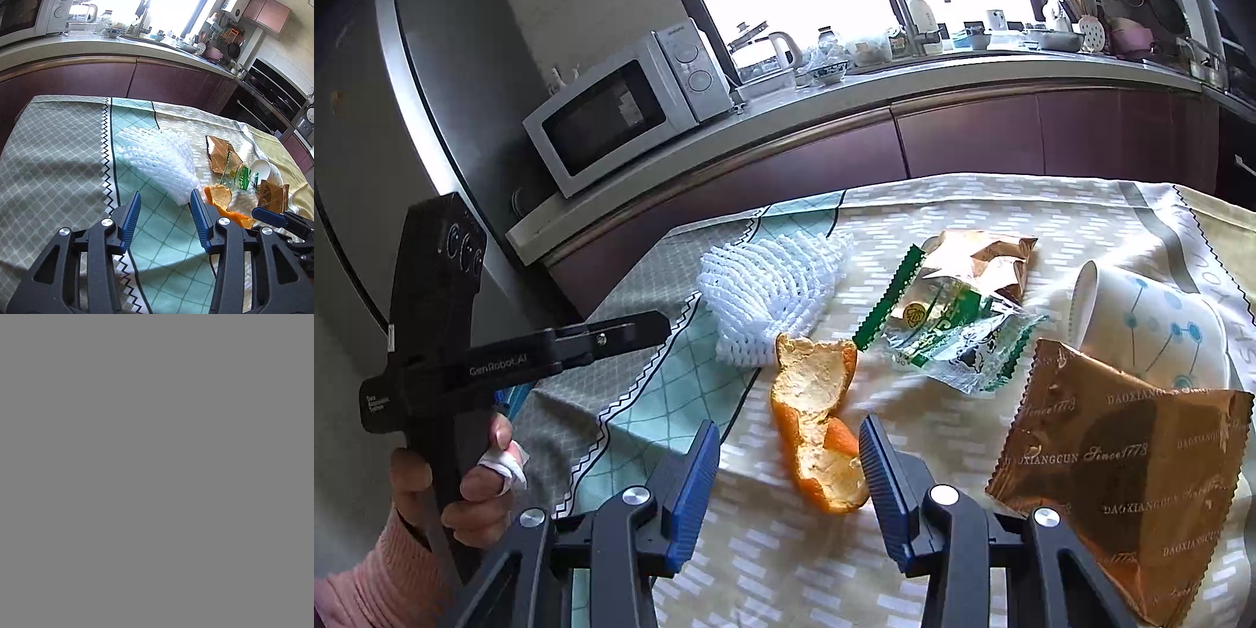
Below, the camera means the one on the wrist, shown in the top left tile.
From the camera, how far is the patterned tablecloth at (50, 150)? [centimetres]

14.9

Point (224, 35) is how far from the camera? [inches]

52.3

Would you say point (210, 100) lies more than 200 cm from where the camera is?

No.

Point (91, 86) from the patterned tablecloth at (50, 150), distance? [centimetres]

36.9

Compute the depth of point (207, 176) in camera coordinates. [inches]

8.6

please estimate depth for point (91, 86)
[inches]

16.8

